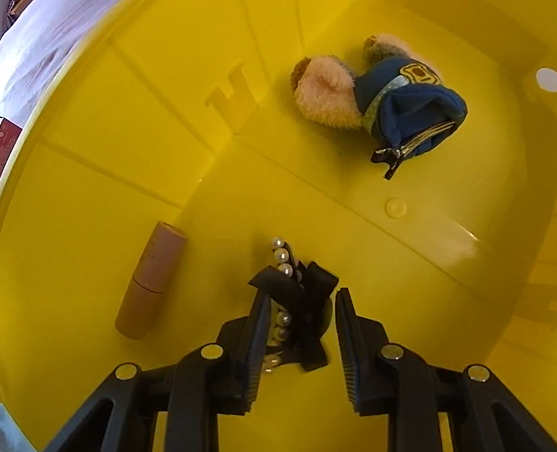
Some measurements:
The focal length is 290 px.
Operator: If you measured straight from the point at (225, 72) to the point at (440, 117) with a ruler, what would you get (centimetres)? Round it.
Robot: 11
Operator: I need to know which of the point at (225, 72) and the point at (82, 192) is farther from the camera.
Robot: point at (225, 72)
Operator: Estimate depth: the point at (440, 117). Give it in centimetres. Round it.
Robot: 12
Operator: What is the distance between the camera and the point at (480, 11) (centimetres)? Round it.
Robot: 13
